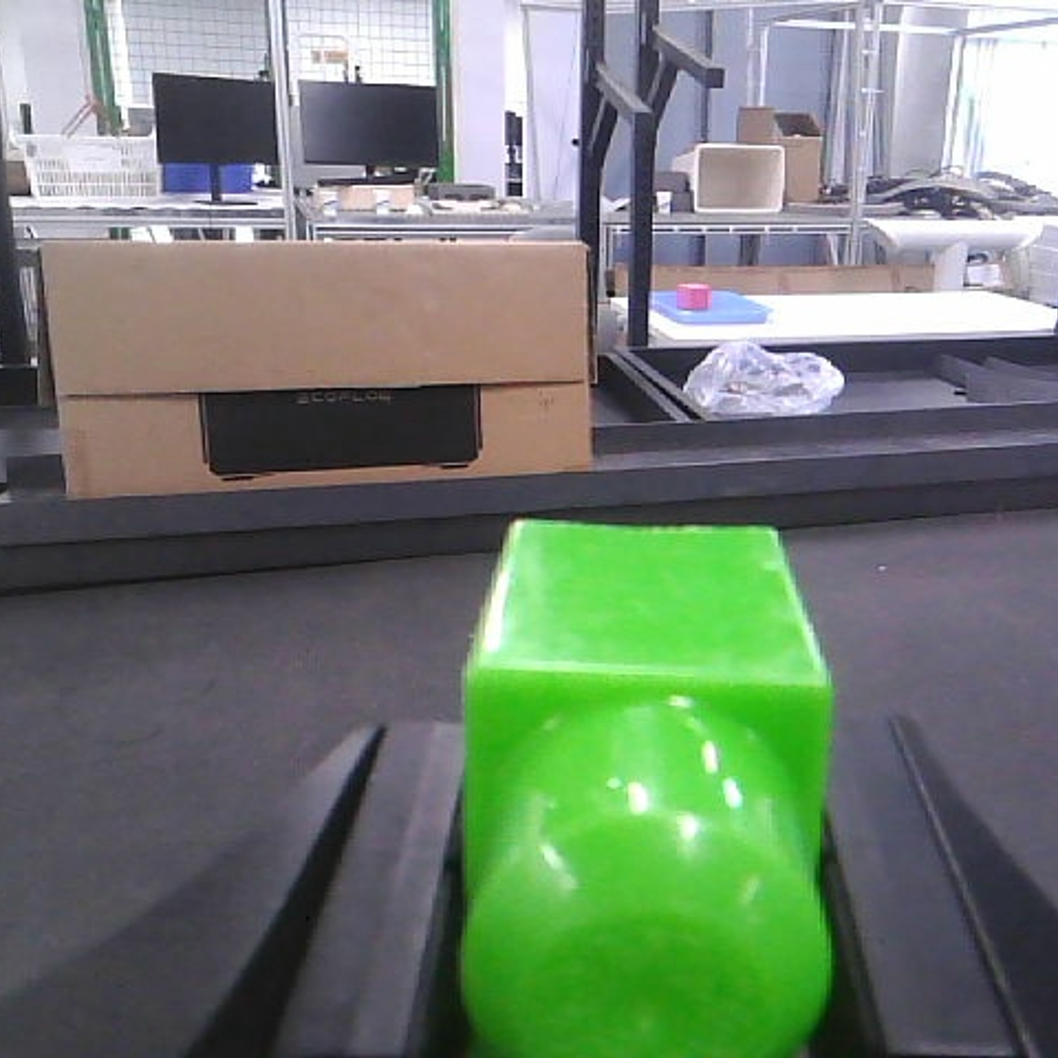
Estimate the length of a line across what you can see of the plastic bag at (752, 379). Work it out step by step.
Actual span ≈ 26.5 cm
Endpoints: (686, 379), (843, 379)
Span in the image = 843 − 686 = 157 px
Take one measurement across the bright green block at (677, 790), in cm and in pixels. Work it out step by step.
Actual span ≈ 3.0 cm
Endpoints: (466, 790), (823, 790)
Span in the image = 823 − 466 = 357 px
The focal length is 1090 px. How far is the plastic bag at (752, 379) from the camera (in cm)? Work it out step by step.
Distance from the camera = focal length × actual span ÷ span in the image = 1090 × 26.5 ÷ 157 = 184.0 cm
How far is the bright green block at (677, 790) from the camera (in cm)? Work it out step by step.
Distance from the camera = focal length × actual span ÷ span in the image = 1090 × 3.0 ÷ 357 = 9.2 cm
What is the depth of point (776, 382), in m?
1.81
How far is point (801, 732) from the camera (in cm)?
9.2
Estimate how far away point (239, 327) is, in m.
0.92
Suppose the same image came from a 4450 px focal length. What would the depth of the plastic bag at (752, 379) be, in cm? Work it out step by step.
Distance from the camera = focal length × actual span ÷ span in the image = 4450 × 26.5 ÷ 157 = 751.1 cm
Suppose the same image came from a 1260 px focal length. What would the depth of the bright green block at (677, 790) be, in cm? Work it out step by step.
Distance from the camera = focal length × actual span ÷ span in the image = 1260 × 3.0 ÷ 357 = 10.6 cm
